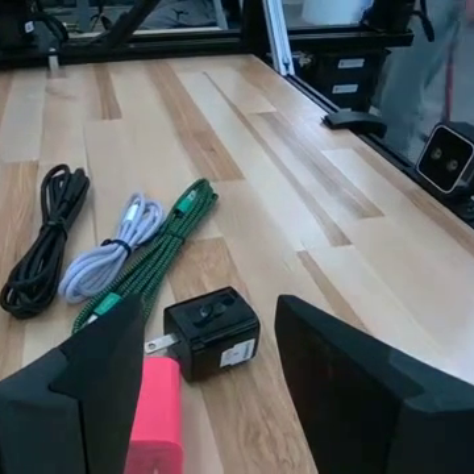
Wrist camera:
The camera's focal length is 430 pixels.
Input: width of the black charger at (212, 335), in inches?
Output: About 1.8 inches across.
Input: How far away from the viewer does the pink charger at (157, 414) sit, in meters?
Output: About 0.167 meters from the camera.
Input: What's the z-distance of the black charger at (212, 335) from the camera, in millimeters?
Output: Looks like 202 millimeters.
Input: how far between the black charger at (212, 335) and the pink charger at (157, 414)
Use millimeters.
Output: 49 millimeters or so.
